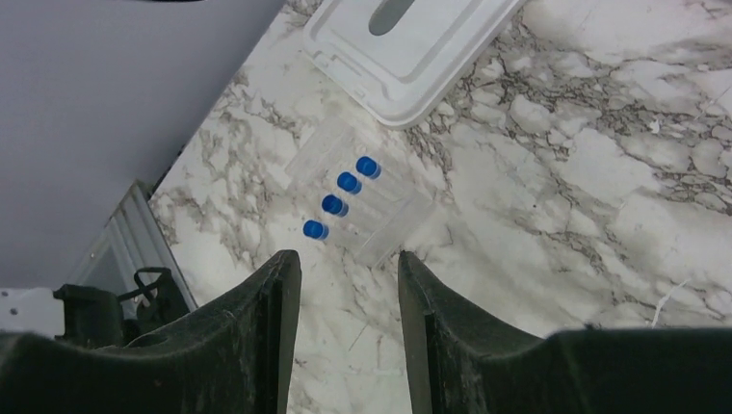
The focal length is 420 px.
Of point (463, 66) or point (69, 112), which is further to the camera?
point (69, 112)

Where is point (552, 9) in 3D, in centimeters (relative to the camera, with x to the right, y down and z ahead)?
(15.3, -16.2, 34.1)

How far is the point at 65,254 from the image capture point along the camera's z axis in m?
0.631

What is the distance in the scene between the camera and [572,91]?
31.3cm

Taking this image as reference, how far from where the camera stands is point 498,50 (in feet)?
1.176

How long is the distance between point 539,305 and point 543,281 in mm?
17

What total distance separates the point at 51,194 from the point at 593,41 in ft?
2.194

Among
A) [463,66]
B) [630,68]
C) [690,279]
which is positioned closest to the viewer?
[690,279]

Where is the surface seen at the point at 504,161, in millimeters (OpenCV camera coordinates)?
(108, -36, 328)

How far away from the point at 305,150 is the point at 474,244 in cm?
21.5

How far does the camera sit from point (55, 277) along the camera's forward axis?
2.114 ft

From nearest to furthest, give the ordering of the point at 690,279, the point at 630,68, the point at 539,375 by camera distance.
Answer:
the point at 539,375
the point at 690,279
the point at 630,68

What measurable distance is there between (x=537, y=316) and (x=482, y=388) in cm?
26.1

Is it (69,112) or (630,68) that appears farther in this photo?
(69,112)

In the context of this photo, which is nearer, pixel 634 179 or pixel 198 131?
pixel 634 179

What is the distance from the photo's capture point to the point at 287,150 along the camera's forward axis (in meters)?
0.468

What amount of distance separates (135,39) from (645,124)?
1.836ft

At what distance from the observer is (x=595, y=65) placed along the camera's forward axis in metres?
0.310

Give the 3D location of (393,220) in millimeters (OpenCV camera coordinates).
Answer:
(23, 12, 358)

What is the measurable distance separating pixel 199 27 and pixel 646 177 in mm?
545

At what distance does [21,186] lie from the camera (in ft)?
1.777

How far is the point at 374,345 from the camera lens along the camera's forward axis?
344mm

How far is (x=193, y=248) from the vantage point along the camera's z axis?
0.514 metres
